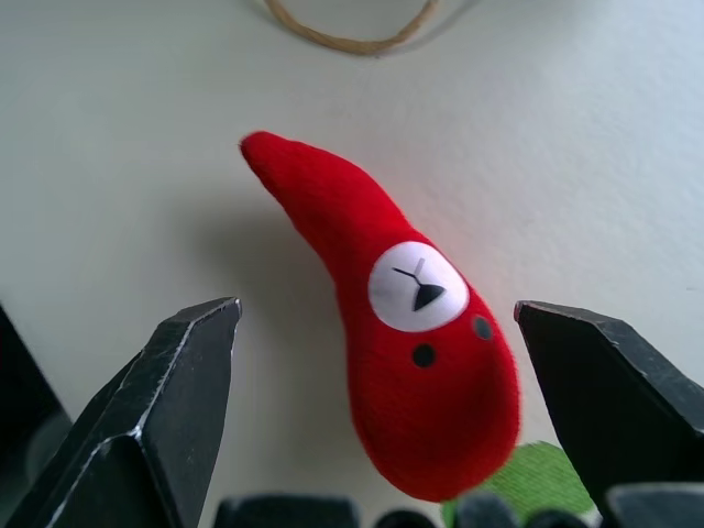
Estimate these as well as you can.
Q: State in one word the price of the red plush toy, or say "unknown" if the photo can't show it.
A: Unknown
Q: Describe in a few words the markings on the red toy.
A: White muzzle patch and dark dot eyes
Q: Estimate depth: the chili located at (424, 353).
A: 9.9 cm
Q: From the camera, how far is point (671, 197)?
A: 13.4 cm
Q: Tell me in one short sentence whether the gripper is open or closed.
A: The gripper is open.
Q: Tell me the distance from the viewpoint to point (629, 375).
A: 6.6 cm
